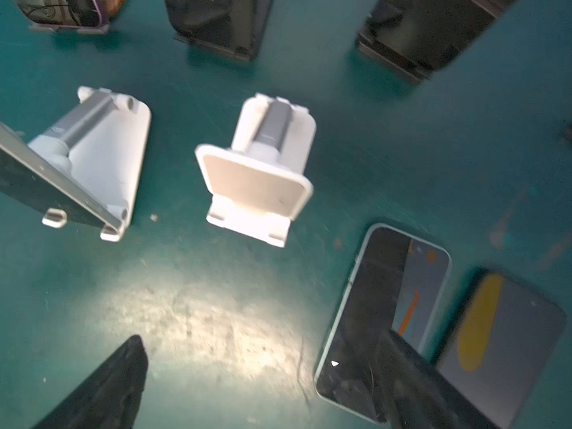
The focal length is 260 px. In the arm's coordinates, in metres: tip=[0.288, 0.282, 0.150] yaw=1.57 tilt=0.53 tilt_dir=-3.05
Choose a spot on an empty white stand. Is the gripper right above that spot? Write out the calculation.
Empty white stand: at (257, 174)
Where the gripper would land: (262, 281)
Error right in the image ≈ -0.001 m
Error up in the image ≈ 0.072 m
Image right, in the arm's axes = (cos(yaw), sin(yaw)) = (cos(1.57), sin(1.57)) = (0.001, 1.000)
Image up, in the arm's axes = (-sin(yaw), cos(yaw)) = (-1.000, 0.001)
Move = error right × image right + error up × image up = -0.001 × (0.001, 1.000) + 0.072 × (-1.000, 0.001) = (-0.072, -0.001) m
New position = tip + move = (0.288, 0.282) + (-0.072, -0.001) = (0.216, 0.281) m
Distance to move = √((-0.072)² + (-0.001)²) = 0.072 m
Lined up (within 0.02 m)? 0.072 ≥ 0.02, so no
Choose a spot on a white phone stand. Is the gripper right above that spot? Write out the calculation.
White phone stand: at (108, 158)
Where the gripper would land: (262, 281)
Error right in the image ≈ -0.138 m
Error up in the image ≈ 0.102 m
Image right, in the arm's axes = (cos(yaw), sin(yaw)) = (cos(1.57), sin(1.57)) = (0.001, 1.000)
Image up, in the arm's axes = (-sin(yaw), cos(yaw)) = (-1.000, 0.001)
Move = error right × image right + error up × image up = -0.138 × (0.001, 1.000) + 0.102 × (-1.000, 0.001) = (-0.102, -0.138) m
New position = tip + move = (0.288, 0.282) + (-0.102, -0.138) = (0.186, 0.144) m
Distance to move = √((-0.102)² + (-0.138)²) = 0.172 m
Lined up (within 0.02 m)? 0.172 ≥ 0.02, so no
